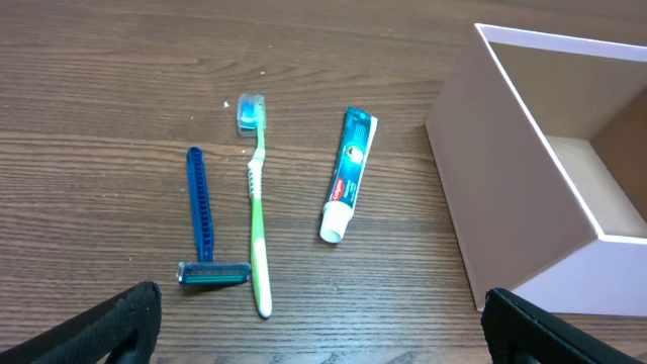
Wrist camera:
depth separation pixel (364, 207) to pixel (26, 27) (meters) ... 0.08
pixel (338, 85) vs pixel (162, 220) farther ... pixel (338, 85)
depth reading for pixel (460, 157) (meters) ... 0.25
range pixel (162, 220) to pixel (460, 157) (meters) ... 0.22
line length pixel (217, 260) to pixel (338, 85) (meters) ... 0.22
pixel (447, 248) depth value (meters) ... 0.24
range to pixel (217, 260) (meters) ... 0.21
